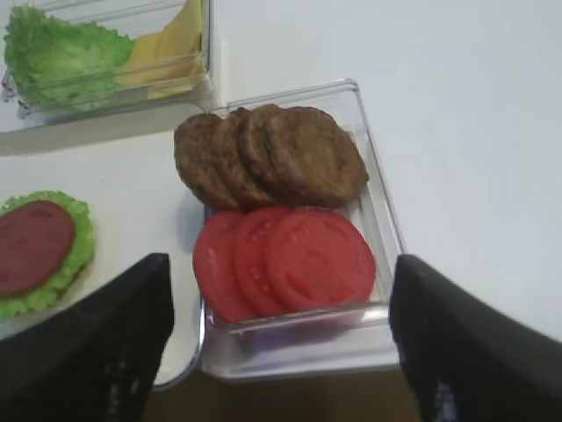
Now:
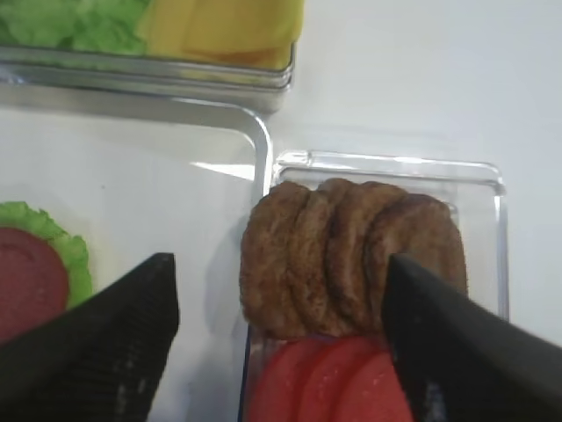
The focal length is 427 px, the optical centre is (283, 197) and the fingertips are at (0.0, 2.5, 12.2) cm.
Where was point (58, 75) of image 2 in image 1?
[67, 109]
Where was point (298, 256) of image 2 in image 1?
[216, 143]
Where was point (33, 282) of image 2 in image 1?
[50, 230]
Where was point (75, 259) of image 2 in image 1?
[79, 213]
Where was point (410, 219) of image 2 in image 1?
[292, 112]
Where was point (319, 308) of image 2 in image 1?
[237, 173]
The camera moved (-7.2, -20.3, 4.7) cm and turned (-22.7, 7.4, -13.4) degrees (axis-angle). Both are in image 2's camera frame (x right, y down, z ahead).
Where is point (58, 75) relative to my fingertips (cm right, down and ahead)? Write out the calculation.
Same point in image 1: (67, 109)
Lens distortion: small
Without the rotation = (67, 109) rotated by (22.7, -7.4, 13.4) degrees = (-9, -189)
Parallax in y = -189 - 75 = -264 px
Pixels from centre = -189 - 197 = -386 px
Depth = (focal length * move down - pixels from centre * move ahead) / parallax = (427 * (-20.3) - (-386) * 4.7) / (-264) = (-8668.1 - (-1814.2)) / (-264) = -6853.9 / (-264) = 26.0 cm
Right of the camera ~ -13.5 cm
Down from the camera ~ -7.4 cm
From the fingertips = (right, down, depth) - fingertips = (-13.5, -7.4, 26.0) - (0.0, 2.5, 12.2) = (-13.5, -9.9, 13.8) cm
Would closing now pinch that exact spot? no
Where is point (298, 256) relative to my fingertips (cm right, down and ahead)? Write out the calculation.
Same point in image 1: (216, 143)
Lens distortion: small
Without the rotation = (216, 143) rotated by (22.7, -7.4, 13.4) degrees = (182, -77)
Parallax in y = -77 - 256 = -333 px
Pixels from centre = -77 - 197 = -274 px
Depth = (focal length * move down - pixels from centre * move ahead) / parallax = (427 * (-20.3) - (-274) * 4.7) / (-333) = (-8668.1 - (-1287.8)) / (-333) = -7380.3 / (-333) = 22.2 cm
Right of the camera = (x - centre x) * depth / focal length = (298 - 283) * 22.2 / 427 = 0.8 cm
Down from the camera = (y - centre y) * depth / focal length = (256 - 197) * 22.2 / 427 = 3.1 cm
From the fingertips = (right, down, depth) - fingertips = (0.8, 3.1, 22.2) - (0.0, 2.5, 12.2) = (0.8, 0.6, 10.0) cm
Would closing now pinch that exact spot? no
